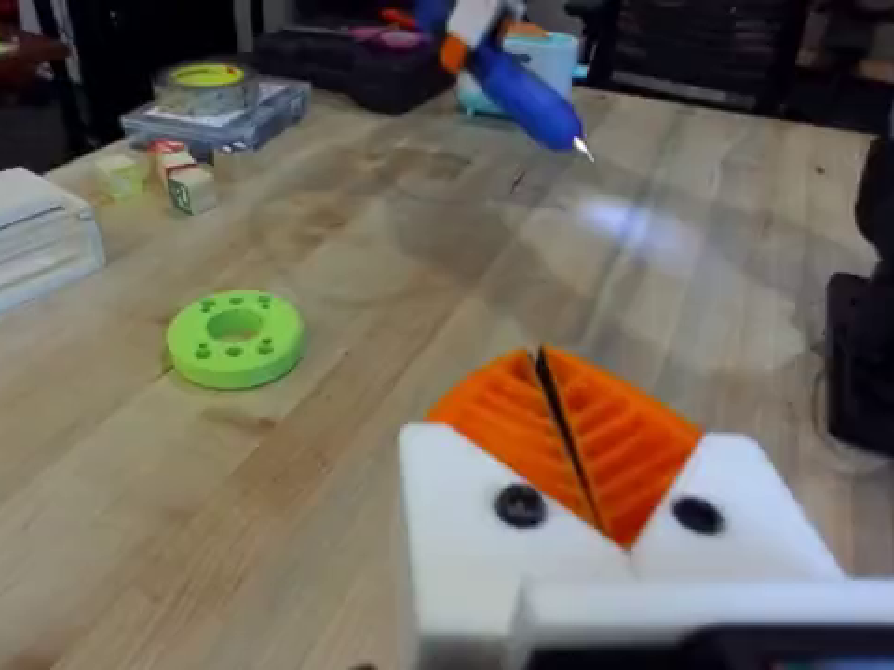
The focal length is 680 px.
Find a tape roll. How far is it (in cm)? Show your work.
Position in the image: (202, 90)
Edge pixels: (155, 89), (257, 89)
Size in pixels = 257 − 155 = 102 px
Actual size ≈ 10.7 cm
Distance from the camera = focal length × actual size / size in pixels = 680 × 10.7 / 102 = 71.3 cm
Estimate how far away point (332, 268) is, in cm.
53.8
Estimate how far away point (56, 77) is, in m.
2.66
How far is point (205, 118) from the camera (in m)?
0.70
